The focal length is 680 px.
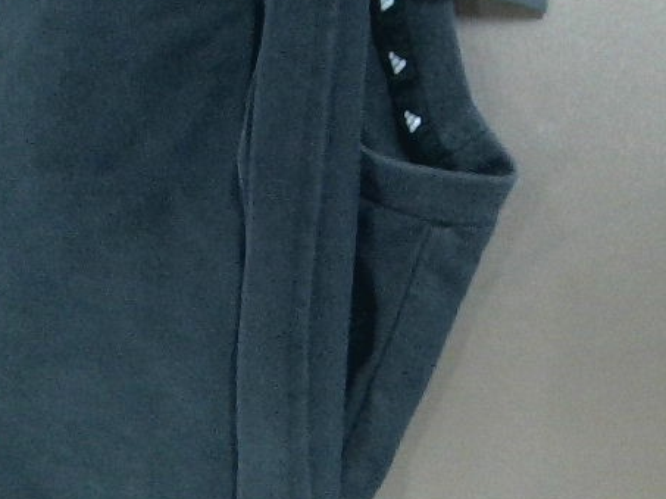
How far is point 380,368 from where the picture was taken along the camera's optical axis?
203mm

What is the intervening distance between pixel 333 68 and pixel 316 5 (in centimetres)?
1.8

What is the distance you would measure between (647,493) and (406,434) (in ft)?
0.233

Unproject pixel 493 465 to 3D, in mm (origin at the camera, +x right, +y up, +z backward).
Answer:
(48, -64, -210)

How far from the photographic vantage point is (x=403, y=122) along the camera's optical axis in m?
0.205

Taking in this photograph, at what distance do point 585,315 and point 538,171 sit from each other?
45mm

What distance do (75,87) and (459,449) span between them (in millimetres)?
161

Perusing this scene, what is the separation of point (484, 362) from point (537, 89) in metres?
0.084

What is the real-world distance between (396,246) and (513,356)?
4.9 centimetres

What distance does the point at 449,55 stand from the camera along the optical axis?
0.658ft

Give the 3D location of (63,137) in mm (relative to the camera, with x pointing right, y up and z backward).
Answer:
(-84, 35, -205)

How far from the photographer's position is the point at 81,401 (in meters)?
0.212

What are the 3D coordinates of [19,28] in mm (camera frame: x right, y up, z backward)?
(-101, 71, -209)

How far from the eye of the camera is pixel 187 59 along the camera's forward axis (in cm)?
20.5

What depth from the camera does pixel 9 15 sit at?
0.211 m

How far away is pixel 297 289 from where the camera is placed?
0.192 metres

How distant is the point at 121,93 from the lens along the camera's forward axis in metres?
0.205

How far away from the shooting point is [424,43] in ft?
0.661
